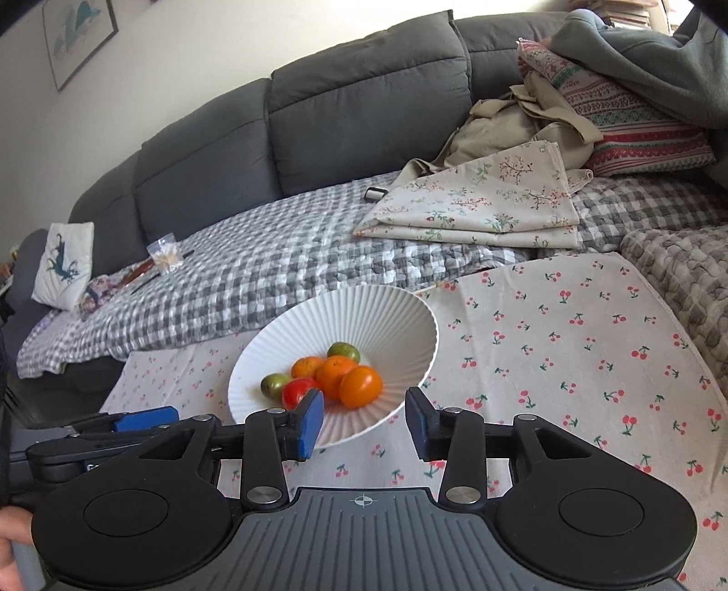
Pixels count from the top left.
Check the photo: how much farther is the point at <346, 104> than the point at <570, 308> (inches)?

18.4

the depth at the point at <457, 570> (inches)?

1.5

So how far is the point at <240, 278> from the point at <166, 309> (inches)?

6.4

Measure the point at <457, 570> to the point at <564, 268>, straight line. [inches]

14.3

Which one is more distant from the lens: the point at <166, 309> or the point at <564, 268>?

point at <166, 309>

